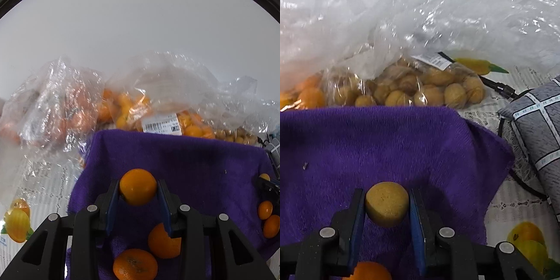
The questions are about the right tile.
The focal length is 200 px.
In this image, the depth of the grey checked cloth at 557,131 is roughly 13.3 cm.
Depth comparison of the dull yellow round fruit at 386,208 and the spot at 483,187: the farther is the spot at 483,187.
The depth of the spot at 343,245 is 6.6 cm.
Comparing the spot at 535,164 with the spot at 346,271, the nearer to the camera is the spot at 346,271.
Of the spot at 380,195 and the spot at 393,138, the camera is closer to the spot at 380,195.
The camera sees the spot at 308,133 at a depth of 15.3 cm.
